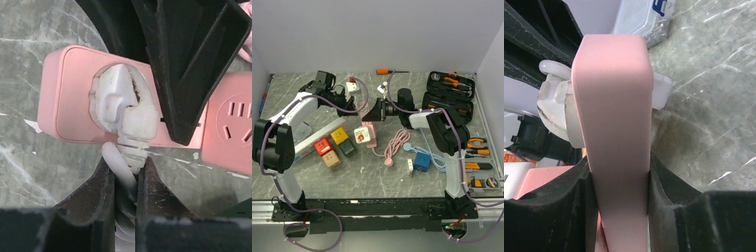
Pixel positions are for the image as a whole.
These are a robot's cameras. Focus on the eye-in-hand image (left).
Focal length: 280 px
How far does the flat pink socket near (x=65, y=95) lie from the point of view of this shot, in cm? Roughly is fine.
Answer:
12
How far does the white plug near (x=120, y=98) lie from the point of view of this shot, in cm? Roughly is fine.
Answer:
12
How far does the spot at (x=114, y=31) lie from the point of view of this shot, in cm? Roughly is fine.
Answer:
17
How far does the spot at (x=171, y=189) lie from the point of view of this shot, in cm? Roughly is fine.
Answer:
28
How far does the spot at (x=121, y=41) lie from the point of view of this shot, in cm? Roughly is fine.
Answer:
17
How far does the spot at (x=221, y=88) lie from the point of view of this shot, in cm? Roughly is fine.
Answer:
17
